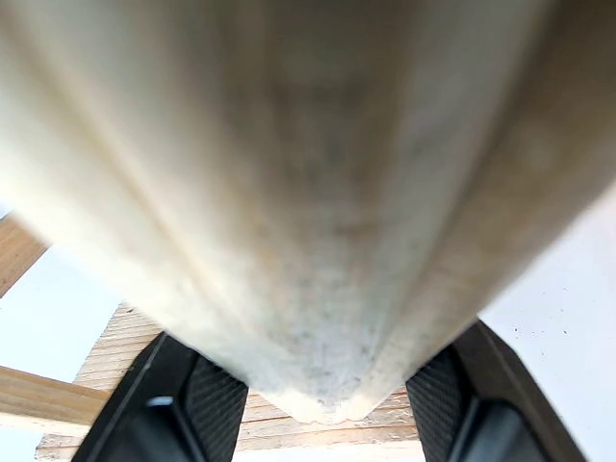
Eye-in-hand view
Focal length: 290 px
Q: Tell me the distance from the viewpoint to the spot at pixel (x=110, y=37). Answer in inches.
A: 1.2
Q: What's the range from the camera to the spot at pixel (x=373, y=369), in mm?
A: 68
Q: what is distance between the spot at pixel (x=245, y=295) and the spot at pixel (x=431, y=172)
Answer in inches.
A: 1.4
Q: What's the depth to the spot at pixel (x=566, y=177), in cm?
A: 4.3
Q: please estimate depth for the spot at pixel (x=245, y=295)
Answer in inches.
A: 2.0
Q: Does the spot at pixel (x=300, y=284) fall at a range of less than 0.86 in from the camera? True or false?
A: false
